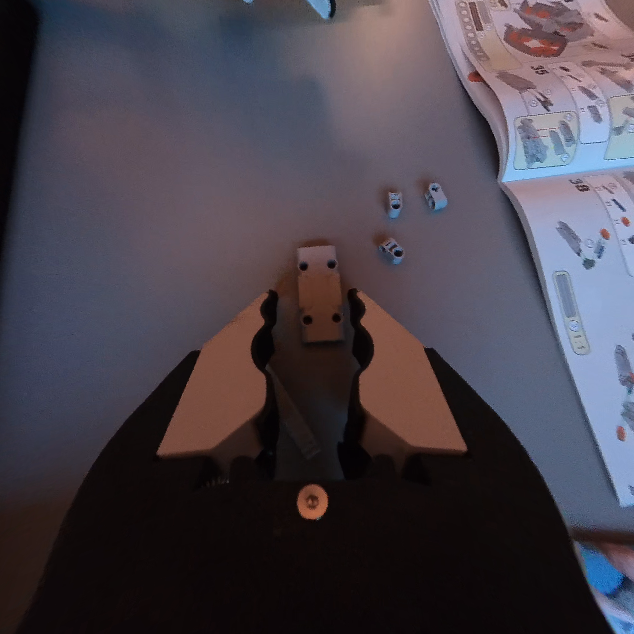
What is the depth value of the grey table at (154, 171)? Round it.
The grey table at (154, 171) sits 0.18 metres from the camera.
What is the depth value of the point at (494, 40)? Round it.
The point at (494, 40) sits 0.20 metres from the camera.
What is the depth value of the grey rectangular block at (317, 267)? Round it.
The grey rectangular block at (317, 267) sits 0.15 metres from the camera.
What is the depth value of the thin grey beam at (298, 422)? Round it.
The thin grey beam at (298, 422) sits 0.14 metres from the camera.
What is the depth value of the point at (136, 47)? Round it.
The point at (136, 47) sits 0.20 metres from the camera.
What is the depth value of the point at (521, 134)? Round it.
The point at (521, 134) sits 0.16 metres from the camera.
